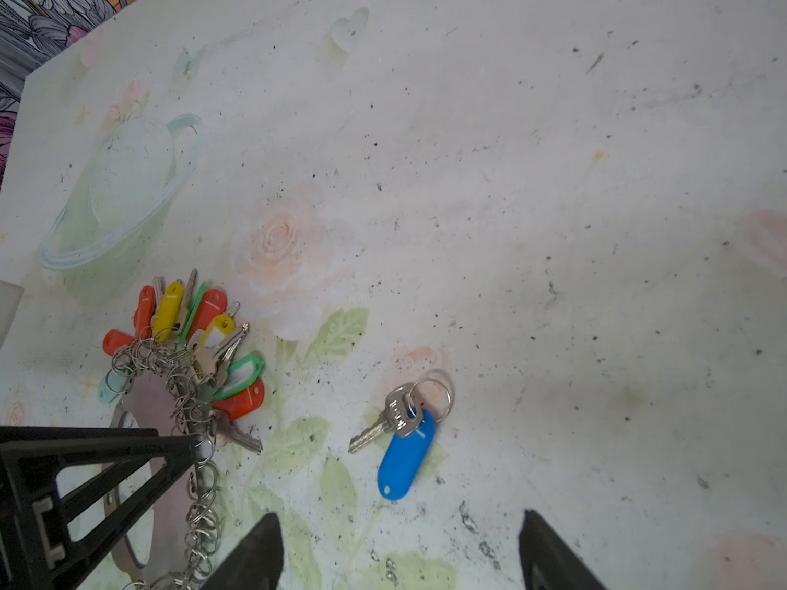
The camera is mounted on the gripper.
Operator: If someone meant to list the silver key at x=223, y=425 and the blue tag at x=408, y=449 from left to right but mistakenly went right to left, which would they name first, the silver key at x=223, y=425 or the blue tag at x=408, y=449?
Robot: the blue tag
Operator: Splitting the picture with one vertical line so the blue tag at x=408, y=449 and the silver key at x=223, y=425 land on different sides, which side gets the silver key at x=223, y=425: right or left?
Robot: left
